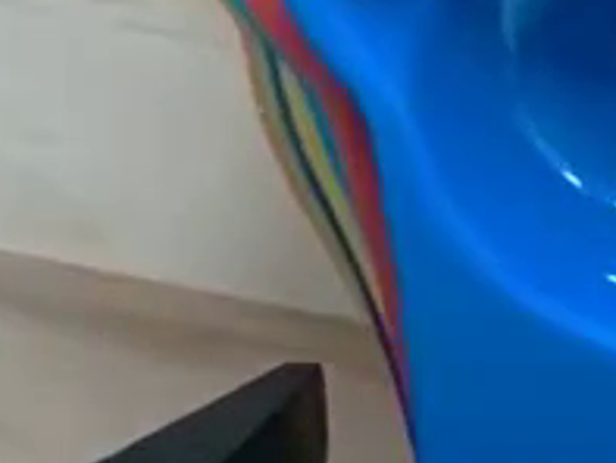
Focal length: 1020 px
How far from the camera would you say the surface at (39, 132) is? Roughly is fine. I'd estimate 16 centimetres.
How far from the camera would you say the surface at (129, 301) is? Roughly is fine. I'd estimate 16 centimetres.
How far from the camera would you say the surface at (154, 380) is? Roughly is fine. I'd estimate 17 centimetres.
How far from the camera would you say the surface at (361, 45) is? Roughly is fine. I'd estimate 8 centimetres.
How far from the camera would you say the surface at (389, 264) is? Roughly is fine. I'd estimate 8 centimetres.
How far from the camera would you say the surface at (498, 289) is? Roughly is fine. I'd estimate 8 centimetres.
